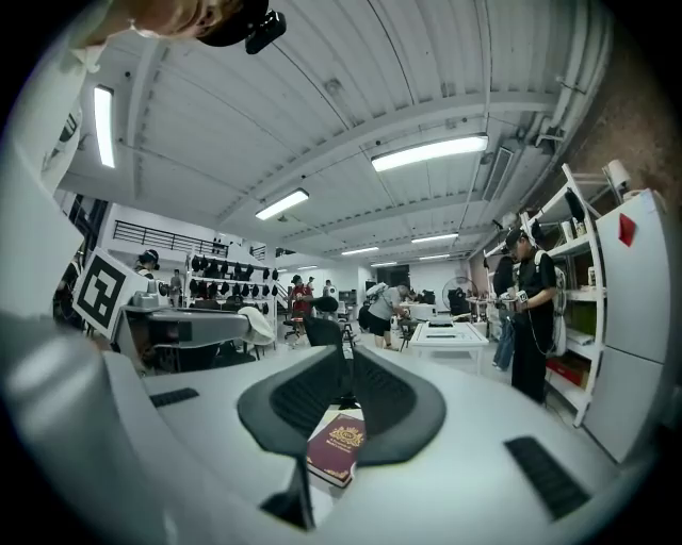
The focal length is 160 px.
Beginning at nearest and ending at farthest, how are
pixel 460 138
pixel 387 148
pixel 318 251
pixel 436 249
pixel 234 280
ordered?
1. pixel 460 138
2. pixel 387 148
3. pixel 234 280
4. pixel 436 249
5. pixel 318 251

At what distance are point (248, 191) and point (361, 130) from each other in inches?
82.98

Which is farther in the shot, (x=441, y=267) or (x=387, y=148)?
(x=441, y=267)

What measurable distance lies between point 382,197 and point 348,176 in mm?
857

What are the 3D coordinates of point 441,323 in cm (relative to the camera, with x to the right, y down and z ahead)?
(83.0, 48.1, 124.3)

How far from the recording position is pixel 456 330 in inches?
44.88

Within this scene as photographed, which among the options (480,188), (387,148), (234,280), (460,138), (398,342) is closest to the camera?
(460,138)

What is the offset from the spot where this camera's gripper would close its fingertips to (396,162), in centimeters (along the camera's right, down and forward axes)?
(53.9, -117.2, 137.1)

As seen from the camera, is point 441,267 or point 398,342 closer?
point 398,342

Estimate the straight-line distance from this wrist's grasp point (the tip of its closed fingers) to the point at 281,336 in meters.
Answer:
4.629

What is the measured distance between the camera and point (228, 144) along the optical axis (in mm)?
1390

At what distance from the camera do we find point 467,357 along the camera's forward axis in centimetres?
110.0

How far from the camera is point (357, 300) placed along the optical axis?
4.638m

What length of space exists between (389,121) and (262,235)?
4.021m

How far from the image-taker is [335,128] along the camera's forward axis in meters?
1.416

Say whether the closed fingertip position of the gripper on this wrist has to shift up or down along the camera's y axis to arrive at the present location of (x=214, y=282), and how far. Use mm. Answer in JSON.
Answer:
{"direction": "down", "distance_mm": 224}

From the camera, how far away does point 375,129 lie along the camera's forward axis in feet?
4.132

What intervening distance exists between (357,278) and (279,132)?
3.824m

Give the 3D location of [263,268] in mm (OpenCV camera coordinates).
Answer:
(-1967, 18, 3568)

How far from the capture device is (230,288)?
288.0 cm

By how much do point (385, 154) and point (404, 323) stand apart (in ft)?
8.445

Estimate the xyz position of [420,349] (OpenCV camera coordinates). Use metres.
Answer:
(0.587, 0.651, 1.131)

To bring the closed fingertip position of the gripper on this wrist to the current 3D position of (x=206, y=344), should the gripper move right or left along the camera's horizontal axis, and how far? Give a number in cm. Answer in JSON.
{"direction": "left", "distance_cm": 12.6}

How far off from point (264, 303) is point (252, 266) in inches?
36.75

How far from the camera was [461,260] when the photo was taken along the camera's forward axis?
4487 mm

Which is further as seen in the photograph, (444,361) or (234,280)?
(234,280)

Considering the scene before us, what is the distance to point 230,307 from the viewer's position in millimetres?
2415
